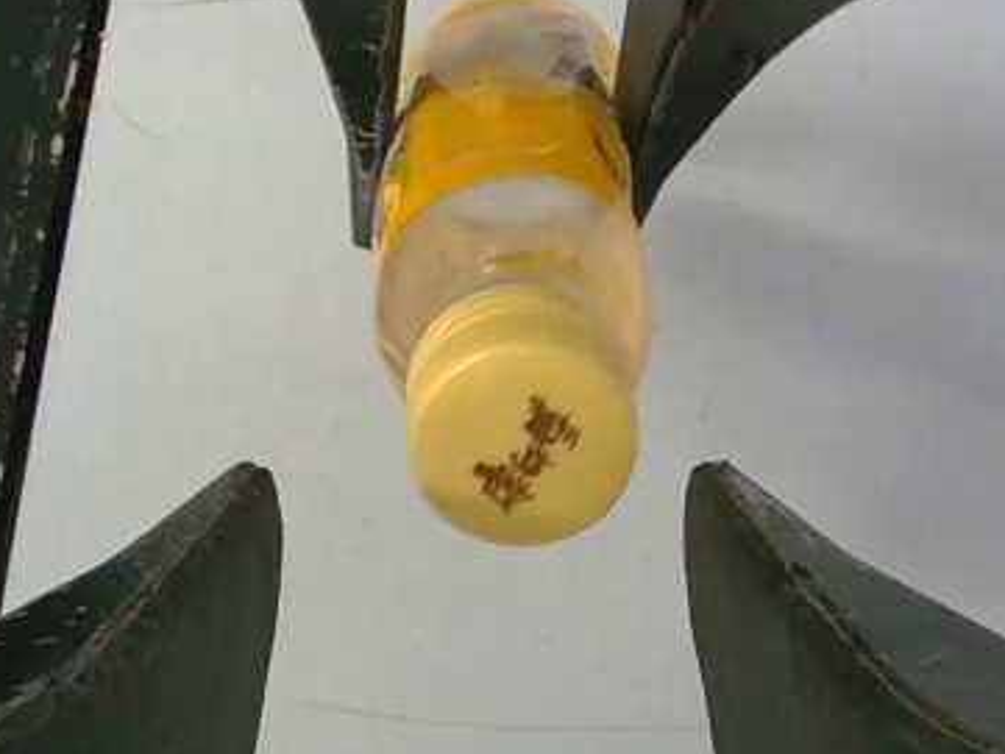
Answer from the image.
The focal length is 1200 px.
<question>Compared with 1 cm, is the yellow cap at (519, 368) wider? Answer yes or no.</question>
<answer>Yes.</answer>
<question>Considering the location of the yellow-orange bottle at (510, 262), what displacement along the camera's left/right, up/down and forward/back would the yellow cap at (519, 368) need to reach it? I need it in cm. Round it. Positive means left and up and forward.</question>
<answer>0, 1, 2</answer>
